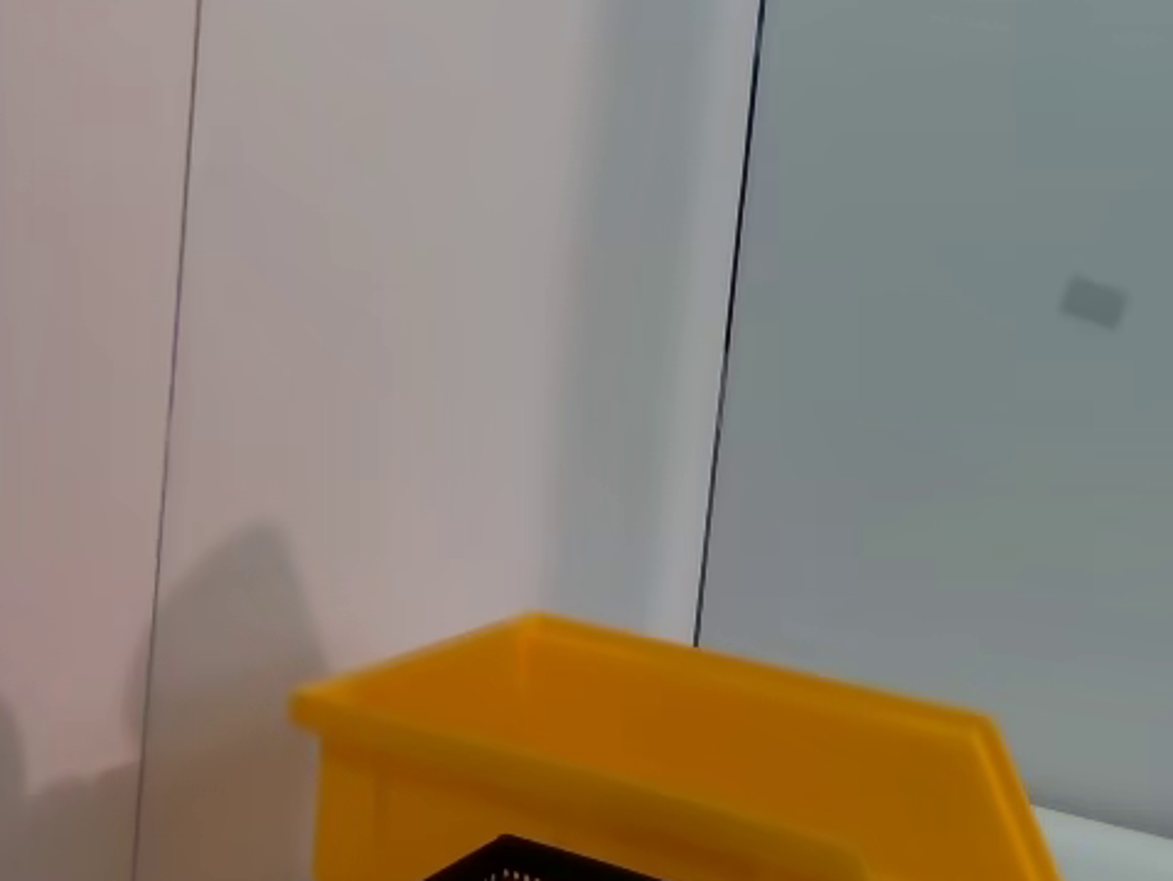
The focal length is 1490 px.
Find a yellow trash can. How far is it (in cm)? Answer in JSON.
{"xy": [677, 756], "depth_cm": 53.3}
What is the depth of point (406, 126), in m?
0.578
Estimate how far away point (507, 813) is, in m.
0.425
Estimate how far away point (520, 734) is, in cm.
55.4
